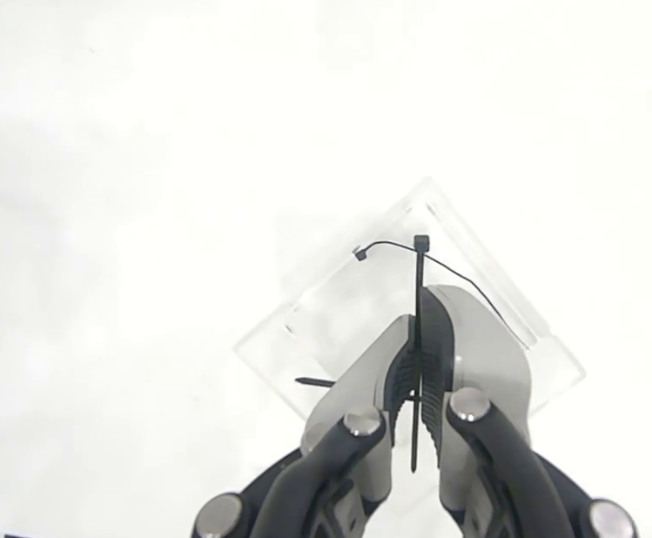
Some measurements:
The depth of the point at (90, 140) is 0.197 m.
In camera coordinates, the point at (211, 50) has a depth of 0.183 m.
Of the point at (144, 161) and the point at (473, 122), nearest the camera position is the point at (473, 122).
The point at (304, 358) sits 0.188 m from the camera.
The camera is separated from the point at (612, 198) by 0.154 m.
